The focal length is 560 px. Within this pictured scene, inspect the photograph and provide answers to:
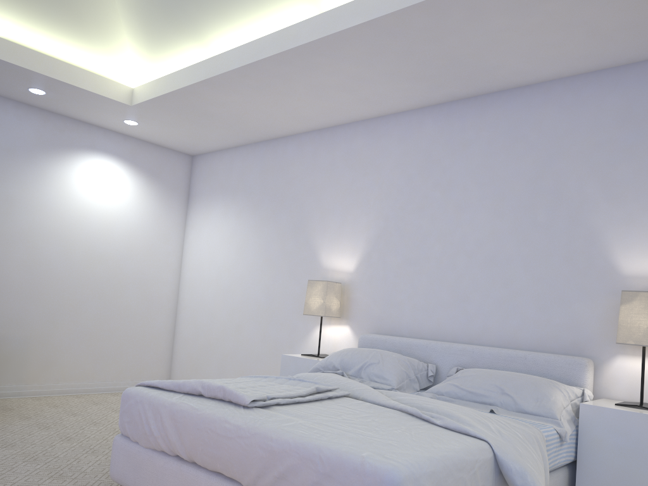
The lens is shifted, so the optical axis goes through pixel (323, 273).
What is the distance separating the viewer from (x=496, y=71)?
343 cm

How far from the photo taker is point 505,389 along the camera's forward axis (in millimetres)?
2954

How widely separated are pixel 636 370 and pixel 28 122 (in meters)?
4.93

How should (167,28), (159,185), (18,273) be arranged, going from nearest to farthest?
1. (167,28)
2. (18,273)
3. (159,185)

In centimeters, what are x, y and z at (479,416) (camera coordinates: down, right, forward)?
(63, 68, 245)

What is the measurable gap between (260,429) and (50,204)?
12.6 feet

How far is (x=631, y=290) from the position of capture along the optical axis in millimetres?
2830

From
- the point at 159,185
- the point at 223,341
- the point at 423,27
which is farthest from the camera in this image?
the point at 159,185

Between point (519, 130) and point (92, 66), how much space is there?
3.31m

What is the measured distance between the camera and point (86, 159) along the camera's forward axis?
5.19 meters

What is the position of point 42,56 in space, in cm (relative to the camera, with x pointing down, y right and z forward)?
(-159, -206, 409)

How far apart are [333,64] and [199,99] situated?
130 cm

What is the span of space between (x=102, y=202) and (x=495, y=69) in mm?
3724

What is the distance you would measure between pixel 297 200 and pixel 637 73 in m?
2.70

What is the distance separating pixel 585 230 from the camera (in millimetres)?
3264

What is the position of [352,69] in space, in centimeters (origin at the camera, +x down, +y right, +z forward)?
(-130, 18, 358)

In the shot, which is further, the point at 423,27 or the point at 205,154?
the point at 205,154

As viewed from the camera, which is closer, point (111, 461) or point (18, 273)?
point (111, 461)

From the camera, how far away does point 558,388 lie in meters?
2.90

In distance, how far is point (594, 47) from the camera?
305 centimetres

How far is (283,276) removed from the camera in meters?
4.91

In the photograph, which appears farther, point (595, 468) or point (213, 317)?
point (213, 317)

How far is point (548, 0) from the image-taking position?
2653mm
